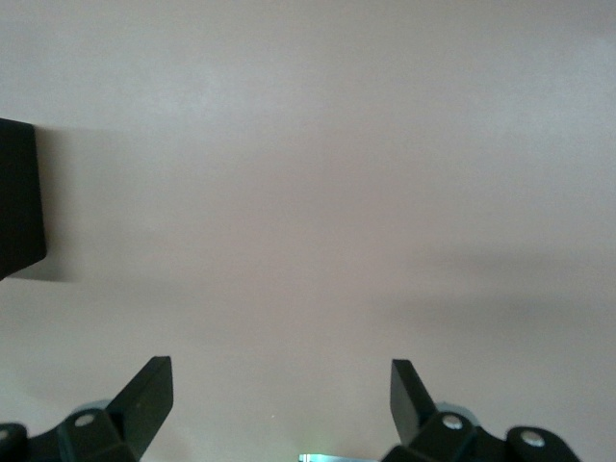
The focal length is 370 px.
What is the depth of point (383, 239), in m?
0.562
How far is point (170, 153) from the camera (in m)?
0.567
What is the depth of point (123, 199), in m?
0.588
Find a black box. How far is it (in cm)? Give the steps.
Location: (22, 231)
Edge pixels: (23, 123), (23, 268)
Apparent span = 268 − 123 = 145 px
True span ≈ 22.0 cm
Distance from the camera = focal length × true span / apparent span = 370 × 22.0 / 145 = 56.1 cm
